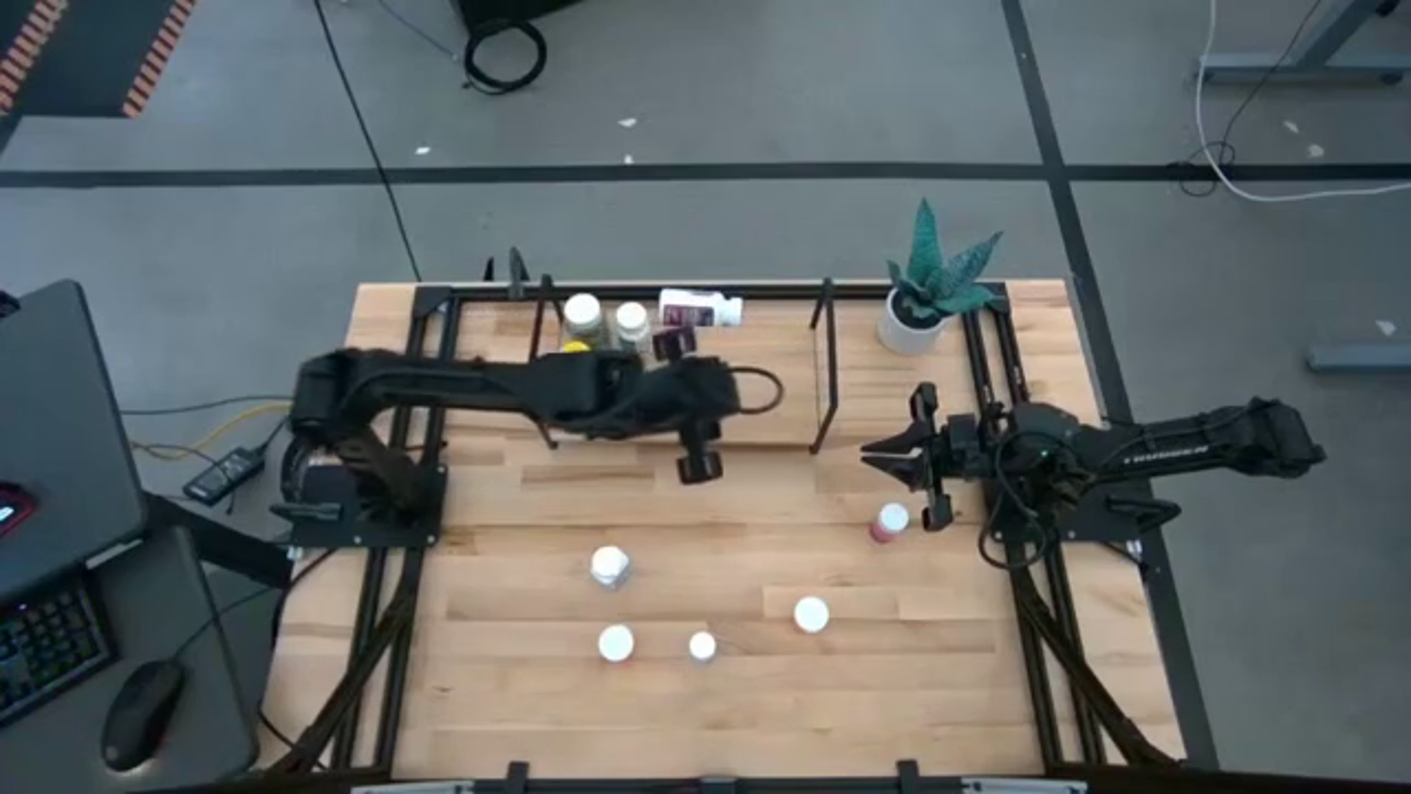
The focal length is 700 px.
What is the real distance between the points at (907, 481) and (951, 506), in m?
0.075
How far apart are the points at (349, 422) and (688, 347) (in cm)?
35.8
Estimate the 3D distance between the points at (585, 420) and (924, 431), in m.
0.431
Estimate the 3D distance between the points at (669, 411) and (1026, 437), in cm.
40.5
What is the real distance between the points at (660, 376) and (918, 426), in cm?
36.0
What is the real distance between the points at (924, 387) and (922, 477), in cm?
11.8
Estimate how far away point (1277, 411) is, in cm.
83.0
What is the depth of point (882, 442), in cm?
86.9
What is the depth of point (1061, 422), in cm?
78.9
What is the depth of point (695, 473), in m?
0.806
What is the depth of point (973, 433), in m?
0.797
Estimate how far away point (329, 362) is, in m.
0.689
